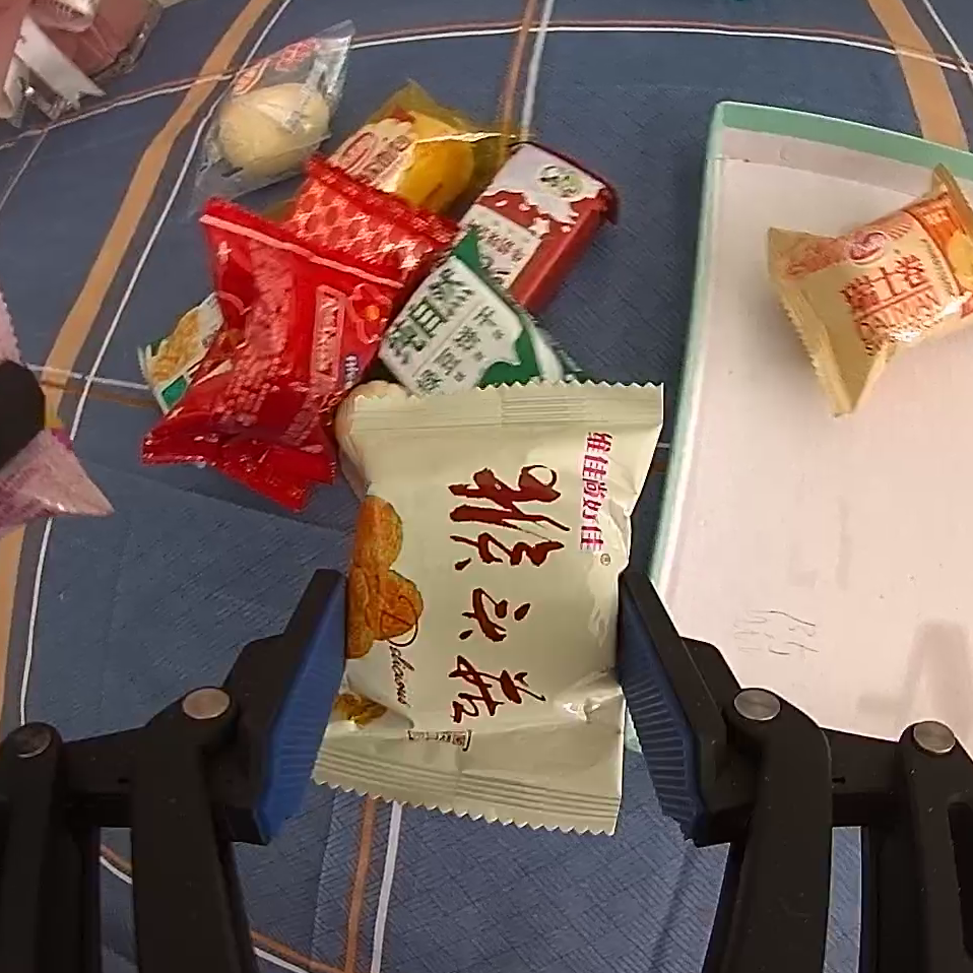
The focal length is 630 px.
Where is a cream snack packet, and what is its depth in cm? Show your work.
Location: (493, 531)
Edges: (349, 577), (616, 608)
Apparent size = sqrt((616 - 349)^2 + (608 - 577)^2) = 269 px
Real size: about 4.8 cm
Distance from the camera = focal length * real size / apparent size = 630 * 4.8 / 269 = 11.2 cm
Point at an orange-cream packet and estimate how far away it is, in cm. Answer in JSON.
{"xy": [921, 270], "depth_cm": 15.5}
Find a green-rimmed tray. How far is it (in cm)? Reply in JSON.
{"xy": [961, 555], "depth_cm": 15.7}
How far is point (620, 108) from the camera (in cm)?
24.8
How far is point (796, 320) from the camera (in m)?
0.18
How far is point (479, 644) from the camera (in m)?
0.10
